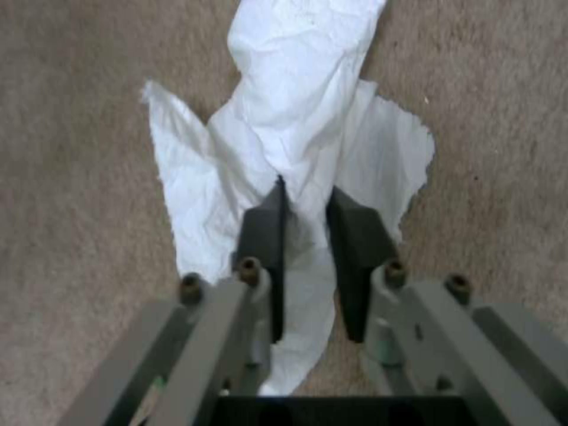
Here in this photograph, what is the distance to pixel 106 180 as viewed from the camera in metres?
0.149

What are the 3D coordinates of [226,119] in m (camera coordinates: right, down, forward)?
(-0.026, -0.032, 0.131)

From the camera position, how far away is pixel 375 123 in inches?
5.09

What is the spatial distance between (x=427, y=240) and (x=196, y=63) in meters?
0.129

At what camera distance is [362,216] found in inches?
4.15

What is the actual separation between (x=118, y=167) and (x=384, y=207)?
133mm

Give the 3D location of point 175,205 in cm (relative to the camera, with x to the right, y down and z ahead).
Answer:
(-4.8, -0.2, 12.7)

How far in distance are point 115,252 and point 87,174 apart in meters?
0.035

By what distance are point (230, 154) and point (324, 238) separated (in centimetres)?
5.0

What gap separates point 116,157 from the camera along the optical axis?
14.9 cm

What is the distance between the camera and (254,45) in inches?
4.69

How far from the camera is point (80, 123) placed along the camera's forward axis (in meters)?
0.151

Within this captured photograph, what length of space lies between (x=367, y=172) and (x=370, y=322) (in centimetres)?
5.8

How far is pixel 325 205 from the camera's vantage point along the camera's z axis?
0.118 metres

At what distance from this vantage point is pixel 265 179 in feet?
0.410

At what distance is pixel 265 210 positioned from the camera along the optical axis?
10.5 cm

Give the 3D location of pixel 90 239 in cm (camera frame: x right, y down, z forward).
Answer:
(-10.1, 1.1, 14.9)

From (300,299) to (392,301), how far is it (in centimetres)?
5.1
